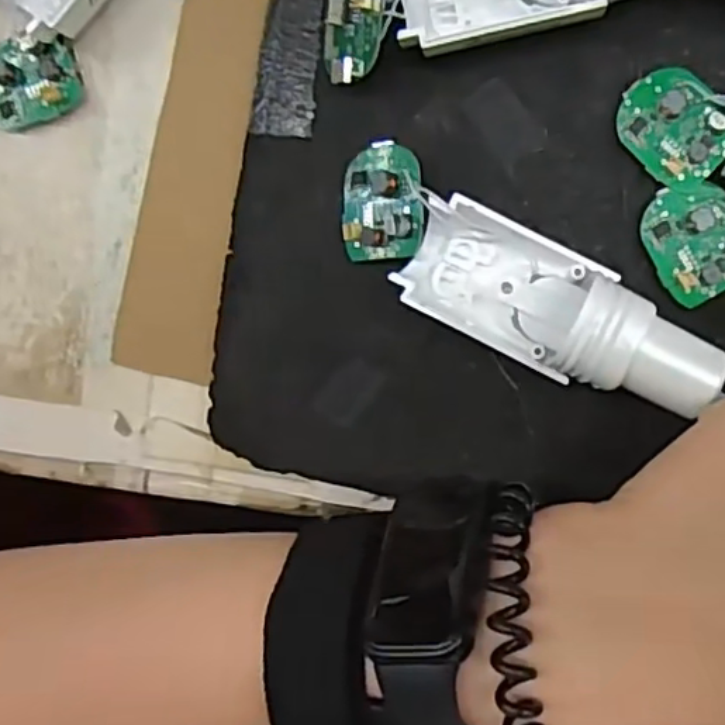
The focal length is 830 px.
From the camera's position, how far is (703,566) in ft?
0.59

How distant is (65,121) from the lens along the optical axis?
28.1 cm

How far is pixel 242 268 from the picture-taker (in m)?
0.27

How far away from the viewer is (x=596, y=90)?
0.24 metres

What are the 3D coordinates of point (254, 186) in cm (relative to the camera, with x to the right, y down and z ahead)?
(-3.3, -5.5, 26.4)

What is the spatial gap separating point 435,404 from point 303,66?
11.2 centimetres

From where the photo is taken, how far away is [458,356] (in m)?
0.26

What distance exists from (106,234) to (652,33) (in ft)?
0.60

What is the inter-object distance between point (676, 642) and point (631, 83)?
159 millimetres

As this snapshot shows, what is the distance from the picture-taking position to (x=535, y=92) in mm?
246

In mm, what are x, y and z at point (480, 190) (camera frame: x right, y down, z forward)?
(36, -53, 250)

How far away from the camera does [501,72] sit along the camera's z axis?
0.25 meters

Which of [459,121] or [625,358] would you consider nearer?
[625,358]

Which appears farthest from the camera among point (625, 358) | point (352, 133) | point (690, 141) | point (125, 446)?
point (125, 446)

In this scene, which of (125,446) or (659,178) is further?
(125,446)

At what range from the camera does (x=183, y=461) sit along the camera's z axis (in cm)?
28.4

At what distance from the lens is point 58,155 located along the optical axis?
0.28 m

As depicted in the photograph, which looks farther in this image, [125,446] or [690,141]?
[125,446]

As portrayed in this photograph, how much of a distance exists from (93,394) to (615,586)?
0.18 m

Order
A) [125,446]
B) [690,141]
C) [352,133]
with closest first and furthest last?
[690,141], [352,133], [125,446]

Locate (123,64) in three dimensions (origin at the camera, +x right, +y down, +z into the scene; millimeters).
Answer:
(-77, -97, 278)

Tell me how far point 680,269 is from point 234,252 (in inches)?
5.41
